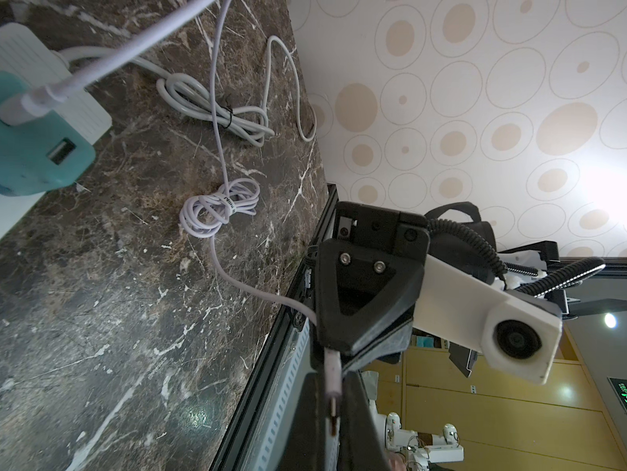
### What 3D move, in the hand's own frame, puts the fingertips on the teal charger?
Left: 124 mm / up: 65 mm / forward: 49 mm.

